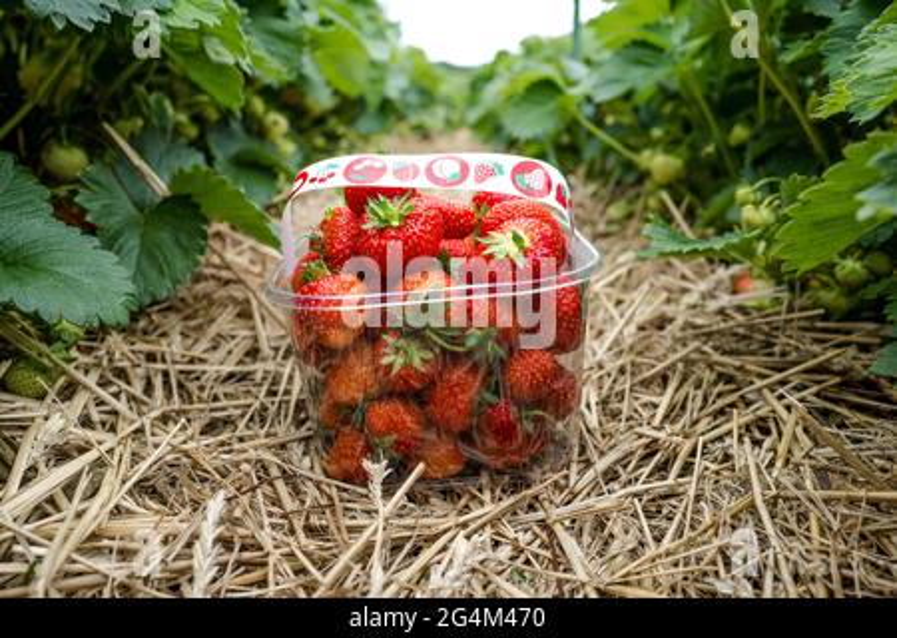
* **the strawberry at (397,230) grasp width:** 3.7 centimetres
* **object length the strawberry leaf at (148,216):** 8.9 centimetres
* **the clear plastic container at (435,310) width:** 14.2 centimetres
